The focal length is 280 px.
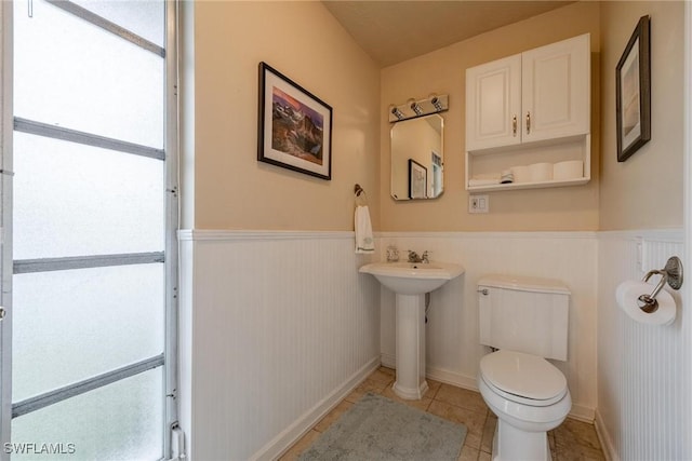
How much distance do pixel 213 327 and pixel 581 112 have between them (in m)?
2.20

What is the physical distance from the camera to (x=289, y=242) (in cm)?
149

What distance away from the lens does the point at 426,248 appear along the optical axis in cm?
220

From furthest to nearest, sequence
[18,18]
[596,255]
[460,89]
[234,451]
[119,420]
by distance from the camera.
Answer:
[460,89]
[596,255]
[234,451]
[119,420]
[18,18]

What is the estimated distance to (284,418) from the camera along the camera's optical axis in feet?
4.81

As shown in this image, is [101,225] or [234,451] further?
[234,451]

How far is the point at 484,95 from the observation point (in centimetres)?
186

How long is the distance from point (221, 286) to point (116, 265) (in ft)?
1.18

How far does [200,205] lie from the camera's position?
44.0 inches

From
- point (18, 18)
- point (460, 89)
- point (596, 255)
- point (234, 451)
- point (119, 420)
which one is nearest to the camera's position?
point (18, 18)

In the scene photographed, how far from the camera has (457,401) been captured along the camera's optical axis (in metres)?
1.87

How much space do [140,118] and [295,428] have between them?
163 cm

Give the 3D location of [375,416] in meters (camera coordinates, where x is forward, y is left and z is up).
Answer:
(1.70, -0.18, -1.12)

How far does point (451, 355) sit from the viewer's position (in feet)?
6.91

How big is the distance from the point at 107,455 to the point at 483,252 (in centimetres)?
217

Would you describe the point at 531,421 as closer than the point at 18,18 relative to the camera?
No

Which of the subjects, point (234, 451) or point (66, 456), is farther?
point (234, 451)

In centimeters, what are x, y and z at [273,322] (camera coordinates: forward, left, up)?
(139, 36, -45)

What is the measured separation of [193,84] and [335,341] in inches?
61.9

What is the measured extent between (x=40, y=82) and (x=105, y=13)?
35 centimetres

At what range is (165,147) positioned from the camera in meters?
1.12

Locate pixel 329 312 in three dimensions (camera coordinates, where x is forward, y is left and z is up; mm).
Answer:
(1764, 105, -513)

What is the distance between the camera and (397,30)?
6.52ft
